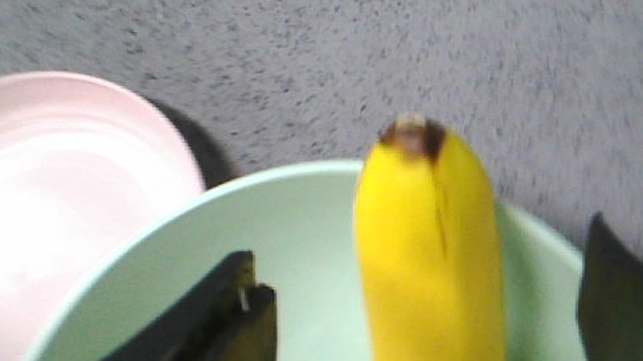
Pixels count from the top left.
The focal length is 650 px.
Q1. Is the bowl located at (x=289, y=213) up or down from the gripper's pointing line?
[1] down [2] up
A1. 1

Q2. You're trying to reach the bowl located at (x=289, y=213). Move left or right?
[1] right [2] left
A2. 2

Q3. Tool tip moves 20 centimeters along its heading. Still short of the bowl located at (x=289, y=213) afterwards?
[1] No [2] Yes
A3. 1

